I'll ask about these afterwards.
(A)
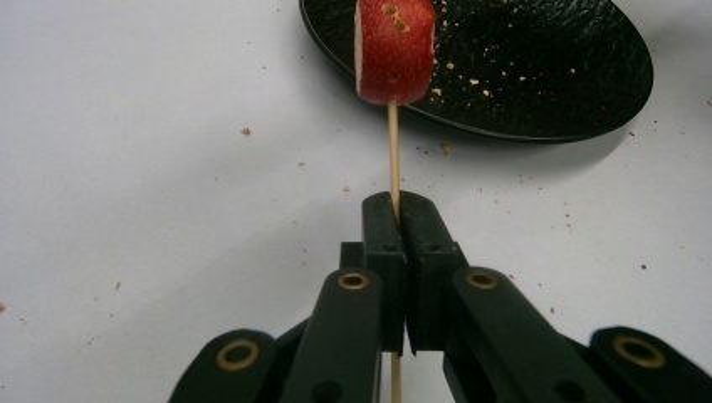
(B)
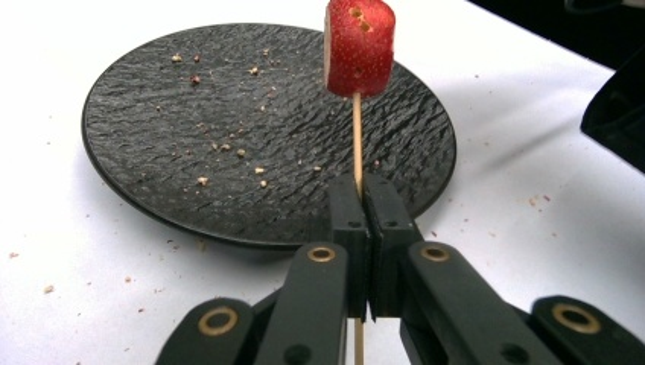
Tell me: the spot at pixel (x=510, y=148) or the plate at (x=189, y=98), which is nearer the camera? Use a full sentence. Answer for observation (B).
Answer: Comparing the spot at pixel (x=510, y=148) with the plate at (x=189, y=98), the nearer to the camera is the plate at (x=189, y=98).
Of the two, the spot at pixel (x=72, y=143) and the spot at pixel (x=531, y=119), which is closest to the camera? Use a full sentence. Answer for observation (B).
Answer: The spot at pixel (x=72, y=143) and the spot at pixel (x=531, y=119) differ in depth, and the closer of them is the spot at pixel (x=72, y=143).
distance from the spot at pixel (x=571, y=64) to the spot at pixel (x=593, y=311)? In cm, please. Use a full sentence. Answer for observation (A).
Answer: As the crow flies, the spot at pixel (x=571, y=64) to the spot at pixel (x=593, y=311) is 14.9 cm.
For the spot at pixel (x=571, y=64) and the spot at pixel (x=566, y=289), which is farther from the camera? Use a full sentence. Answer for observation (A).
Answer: Seen from the camera, of the spot at pixel (x=571, y=64) and the spot at pixel (x=566, y=289) the further one is the spot at pixel (x=571, y=64).
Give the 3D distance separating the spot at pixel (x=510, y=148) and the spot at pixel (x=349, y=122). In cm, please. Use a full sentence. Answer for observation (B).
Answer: The distance from the spot at pixel (x=510, y=148) to the spot at pixel (x=349, y=122) is 12.2 cm.
